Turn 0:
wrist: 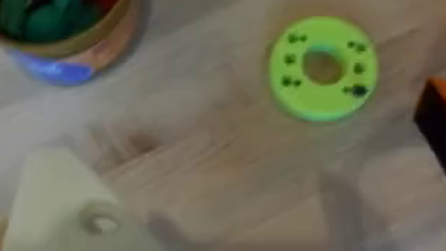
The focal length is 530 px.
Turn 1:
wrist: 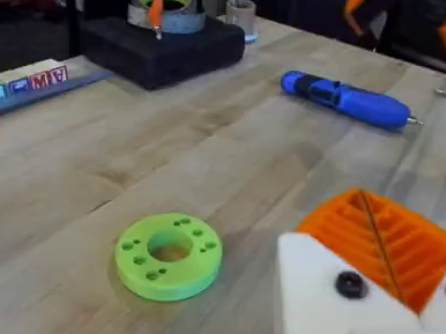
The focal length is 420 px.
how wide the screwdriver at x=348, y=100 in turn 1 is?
Approximately 1.7 inches.

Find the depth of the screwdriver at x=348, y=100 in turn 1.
Approximately 24.7 inches.

